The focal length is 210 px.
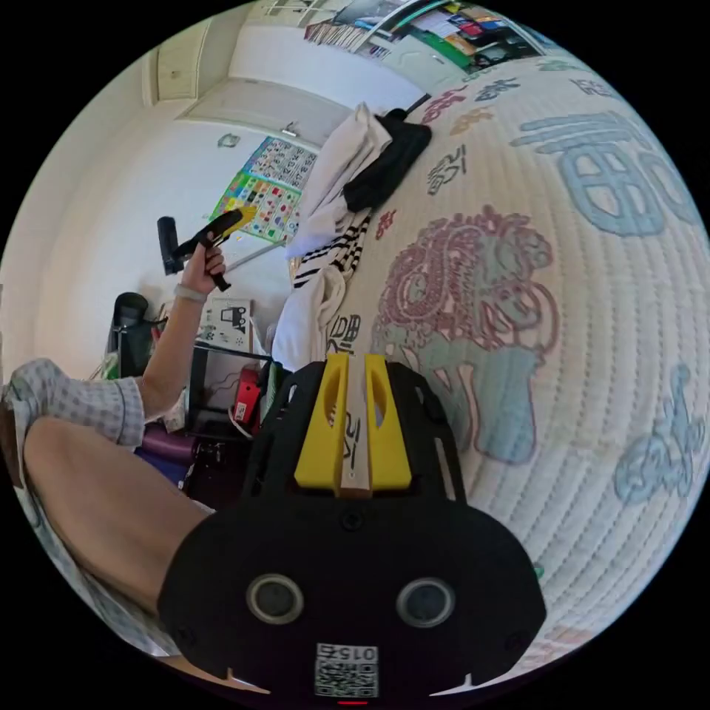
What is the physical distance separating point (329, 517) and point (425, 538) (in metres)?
0.026

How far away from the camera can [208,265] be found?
293 millimetres

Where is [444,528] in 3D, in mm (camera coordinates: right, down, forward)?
(24, 44, 41)

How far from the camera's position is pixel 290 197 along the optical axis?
131.9 cm

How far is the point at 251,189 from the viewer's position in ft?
3.851

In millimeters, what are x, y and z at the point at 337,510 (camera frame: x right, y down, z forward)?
(-4, 39, 46)

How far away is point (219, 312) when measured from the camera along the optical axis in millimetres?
1276

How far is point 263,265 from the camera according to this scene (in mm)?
1391

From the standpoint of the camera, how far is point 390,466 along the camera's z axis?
63 mm

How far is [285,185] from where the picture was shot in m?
1.272

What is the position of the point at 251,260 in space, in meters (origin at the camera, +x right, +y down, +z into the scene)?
(-0.776, -0.758, 1.342)

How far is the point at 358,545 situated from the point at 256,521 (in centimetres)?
2.8

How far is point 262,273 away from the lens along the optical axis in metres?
1.400

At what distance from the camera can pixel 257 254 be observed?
134.0 centimetres
